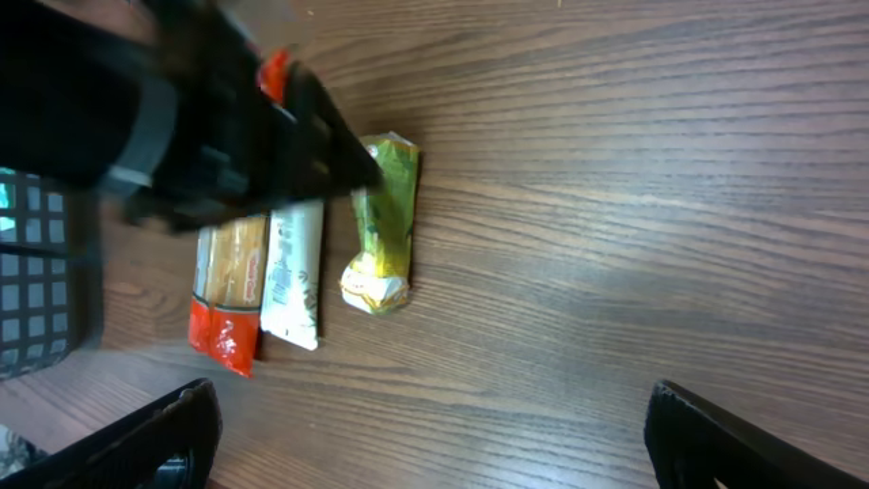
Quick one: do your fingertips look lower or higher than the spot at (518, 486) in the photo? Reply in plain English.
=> The fingertips are higher in the photo.
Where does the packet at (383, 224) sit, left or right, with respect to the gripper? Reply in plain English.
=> To reach the packet at (383, 224), the hand has to go left.
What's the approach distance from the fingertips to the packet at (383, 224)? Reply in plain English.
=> For the fingertips to be even with the packet at (383, 224), the arm must advance 0.239 meters.
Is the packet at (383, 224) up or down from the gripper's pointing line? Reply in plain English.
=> In gripper coordinates, pointing straight at the packet at (383, 224) requires the gripper to move down.
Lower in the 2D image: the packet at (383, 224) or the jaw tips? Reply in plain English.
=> In the 2D image, the jaw tips appear lower than the packet at (383, 224).
